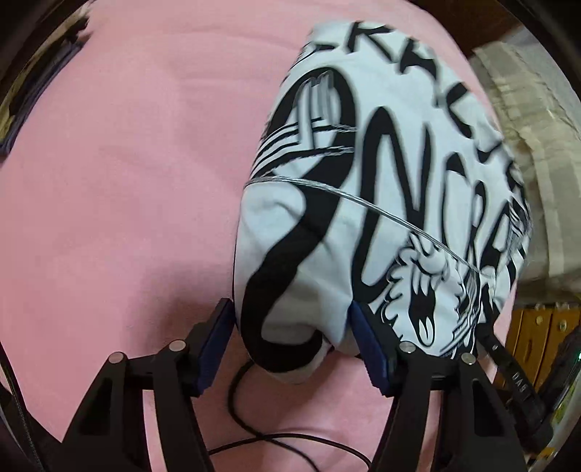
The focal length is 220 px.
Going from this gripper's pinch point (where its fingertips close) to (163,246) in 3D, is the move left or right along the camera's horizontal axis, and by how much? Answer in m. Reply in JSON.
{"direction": "left", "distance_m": 0.097}

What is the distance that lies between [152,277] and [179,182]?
78 mm

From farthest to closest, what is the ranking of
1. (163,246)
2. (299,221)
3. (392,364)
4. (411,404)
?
(163,246)
(299,221)
(392,364)
(411,404)

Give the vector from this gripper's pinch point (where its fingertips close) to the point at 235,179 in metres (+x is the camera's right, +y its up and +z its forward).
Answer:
(-0.044, 0.088, 0.042)

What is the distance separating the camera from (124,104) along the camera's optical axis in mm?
143

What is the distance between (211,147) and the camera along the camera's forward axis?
0.167 meters

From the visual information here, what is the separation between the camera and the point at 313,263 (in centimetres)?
9.6

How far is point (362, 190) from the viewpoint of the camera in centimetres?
10.4

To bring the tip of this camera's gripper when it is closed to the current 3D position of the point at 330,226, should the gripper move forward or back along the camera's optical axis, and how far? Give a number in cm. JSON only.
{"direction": "back", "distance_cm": 3.4}

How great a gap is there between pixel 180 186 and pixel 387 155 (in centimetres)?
15.0

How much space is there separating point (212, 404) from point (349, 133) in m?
0.246

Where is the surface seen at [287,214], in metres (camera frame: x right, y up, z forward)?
(-0.002, 0.013, 0.096)

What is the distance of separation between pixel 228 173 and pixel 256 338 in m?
0.128

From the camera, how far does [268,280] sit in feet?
0.320

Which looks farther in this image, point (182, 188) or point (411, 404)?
point (182, 188)

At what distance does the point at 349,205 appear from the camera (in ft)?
0.330

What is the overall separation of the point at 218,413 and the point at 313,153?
0.770 feet

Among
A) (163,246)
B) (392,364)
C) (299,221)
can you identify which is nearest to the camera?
(392,364)

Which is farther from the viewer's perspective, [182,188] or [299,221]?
[182,188]

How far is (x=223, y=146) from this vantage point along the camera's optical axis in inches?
6.72

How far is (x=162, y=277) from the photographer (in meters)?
0.150

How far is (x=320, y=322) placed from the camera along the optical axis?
0.102 m

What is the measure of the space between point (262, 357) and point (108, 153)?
8.11 inches

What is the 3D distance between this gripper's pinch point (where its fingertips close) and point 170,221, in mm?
110

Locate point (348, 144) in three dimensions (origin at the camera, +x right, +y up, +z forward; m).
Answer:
(0.030, 0.052, 0.105)

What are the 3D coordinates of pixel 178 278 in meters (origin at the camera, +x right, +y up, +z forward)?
(-0.084, -0.025, 0.153)

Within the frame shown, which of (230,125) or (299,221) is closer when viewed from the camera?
(299,221)
